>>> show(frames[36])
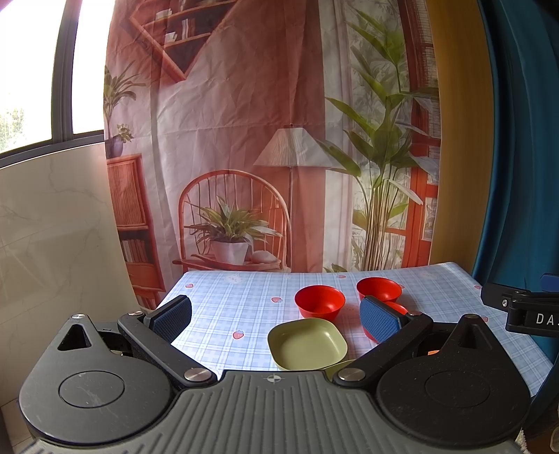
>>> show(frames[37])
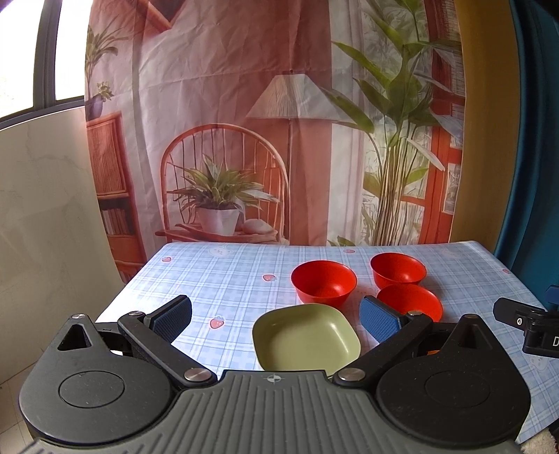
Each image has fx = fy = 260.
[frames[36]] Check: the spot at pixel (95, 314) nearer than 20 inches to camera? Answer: No
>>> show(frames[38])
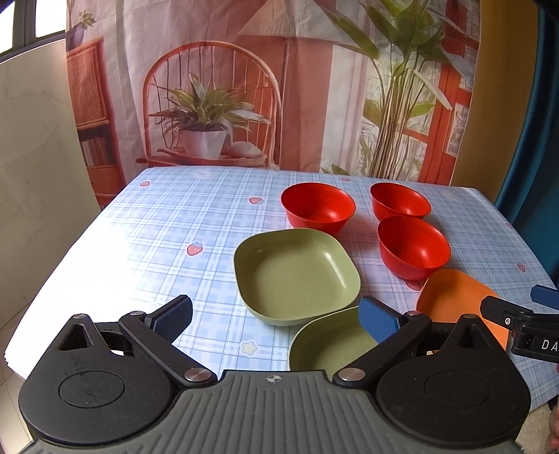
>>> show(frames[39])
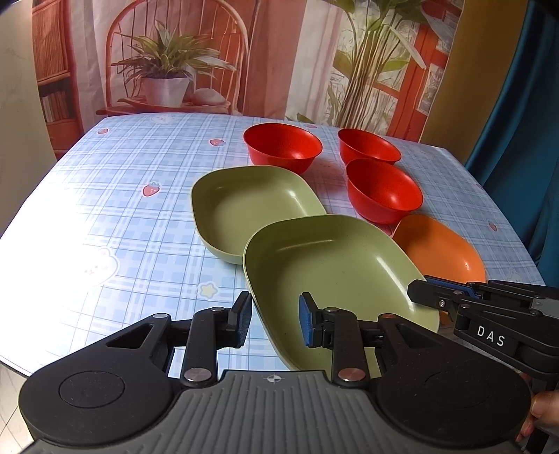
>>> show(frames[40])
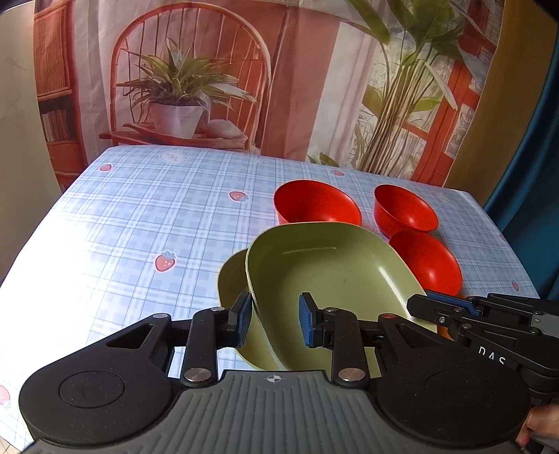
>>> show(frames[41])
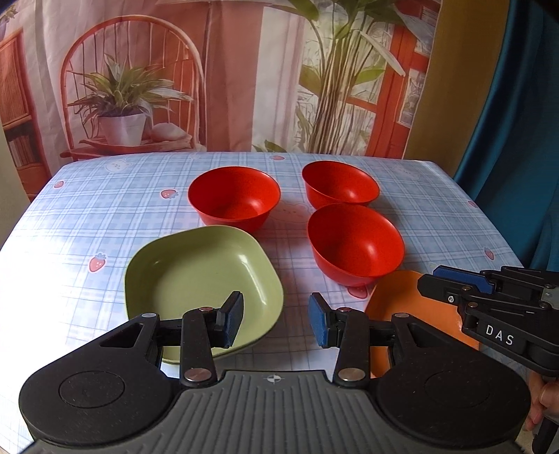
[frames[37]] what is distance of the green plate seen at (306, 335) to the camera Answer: Estimated at 15.3 inches.
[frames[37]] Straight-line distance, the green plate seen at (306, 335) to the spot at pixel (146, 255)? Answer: 30.4 inches or so.
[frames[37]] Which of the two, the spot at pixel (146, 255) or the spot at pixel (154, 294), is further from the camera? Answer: It's the spot at pixel (146, 255).
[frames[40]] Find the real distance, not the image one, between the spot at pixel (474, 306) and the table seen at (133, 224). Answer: Best guess: 15.8 inches.
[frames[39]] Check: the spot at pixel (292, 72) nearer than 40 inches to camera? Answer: Yes
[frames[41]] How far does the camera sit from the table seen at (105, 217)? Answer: The table seen at (105, 217) sits about 13.3 inches away.
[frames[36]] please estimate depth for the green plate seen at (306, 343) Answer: The depth is 20.1 inches.
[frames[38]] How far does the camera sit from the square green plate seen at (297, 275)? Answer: Somewhere near 13.4 inches.
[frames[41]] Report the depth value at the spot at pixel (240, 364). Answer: Close to 8.7 inches.
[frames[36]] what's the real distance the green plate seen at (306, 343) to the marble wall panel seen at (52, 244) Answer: Roughly 43.4 inches in a straight line.
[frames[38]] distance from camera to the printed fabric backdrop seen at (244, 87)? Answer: About 22.9 inches from the camera.
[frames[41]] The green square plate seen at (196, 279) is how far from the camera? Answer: Its depth is about 10.8 inches.
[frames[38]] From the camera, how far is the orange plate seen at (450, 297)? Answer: Maybe 12.0 inches.
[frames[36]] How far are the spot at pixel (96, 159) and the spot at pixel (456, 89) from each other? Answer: Straight line: 58.9 inches.
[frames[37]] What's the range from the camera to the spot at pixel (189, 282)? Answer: That's 21.1 inches.
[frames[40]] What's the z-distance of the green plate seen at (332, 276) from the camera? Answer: Maybe 8.1 inches.
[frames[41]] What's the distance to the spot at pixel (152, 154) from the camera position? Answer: The depth is 19.6 inches.
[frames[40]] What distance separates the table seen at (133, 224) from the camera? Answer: The table seen at (133, 224) sits about 12.8 inches away.
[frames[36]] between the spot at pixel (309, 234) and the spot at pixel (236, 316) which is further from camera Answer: My answer is the spot at pixel (309, 234).
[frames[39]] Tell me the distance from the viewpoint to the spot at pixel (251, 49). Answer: Looks like 20.2 inches.
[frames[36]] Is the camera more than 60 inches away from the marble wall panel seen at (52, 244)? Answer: No
